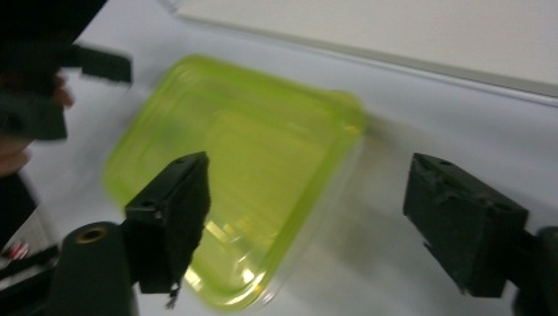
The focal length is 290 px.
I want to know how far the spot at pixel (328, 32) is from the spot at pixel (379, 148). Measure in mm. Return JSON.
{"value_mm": 92}
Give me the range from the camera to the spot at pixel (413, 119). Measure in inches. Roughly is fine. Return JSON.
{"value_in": 6}
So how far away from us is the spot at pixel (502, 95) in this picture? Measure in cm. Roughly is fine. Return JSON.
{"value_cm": 15}
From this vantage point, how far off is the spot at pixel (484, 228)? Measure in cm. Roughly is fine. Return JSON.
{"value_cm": 6}
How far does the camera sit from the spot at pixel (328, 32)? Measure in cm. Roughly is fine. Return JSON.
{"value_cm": 20}
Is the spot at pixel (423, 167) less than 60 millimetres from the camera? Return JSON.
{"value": false}
